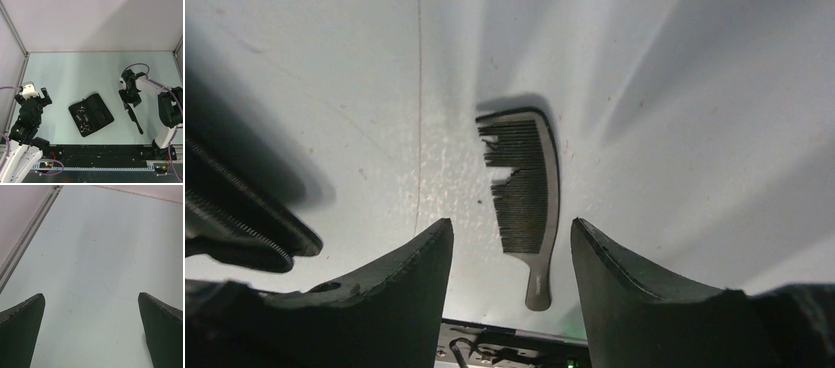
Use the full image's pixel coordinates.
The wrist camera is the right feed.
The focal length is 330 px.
Question: teleop check: sideways distance from claw to the comb at [526, 208]? Tell me briefly.
Answer: It comes to 0.3 inches right.

Question: What depth does the camera see the comb at [526, 208] at? Tell me briefly.
Answer: Maybe 7.3 inches.

